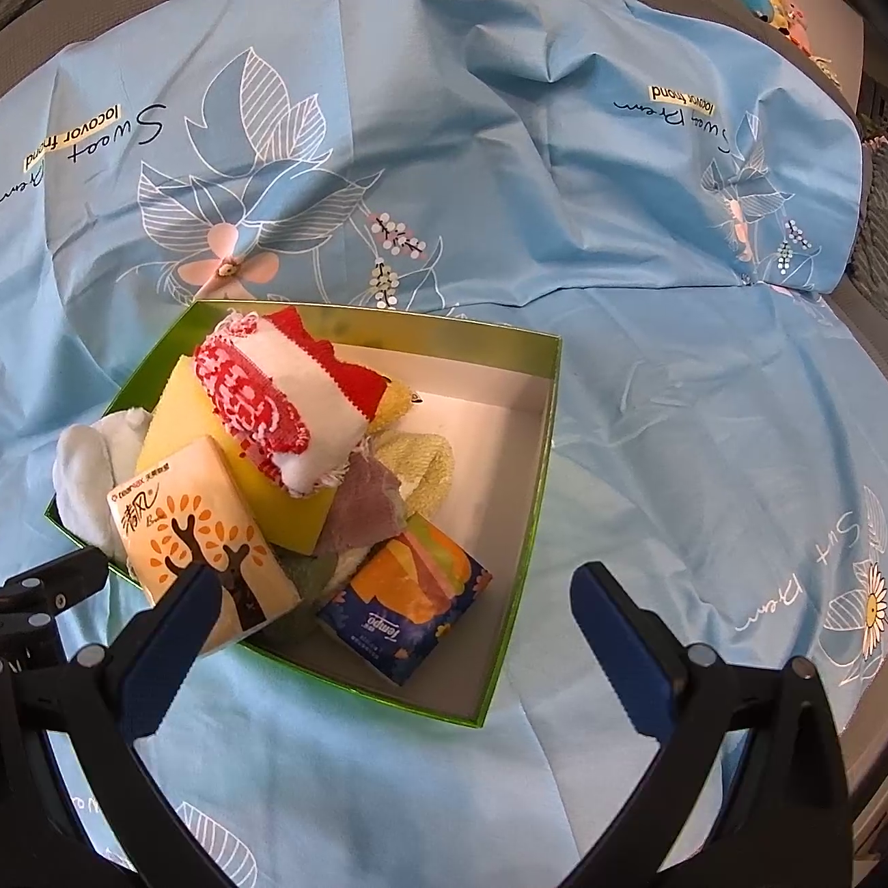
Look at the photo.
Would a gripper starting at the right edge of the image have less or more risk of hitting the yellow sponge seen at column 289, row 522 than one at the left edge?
less
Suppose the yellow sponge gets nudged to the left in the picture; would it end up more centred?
no
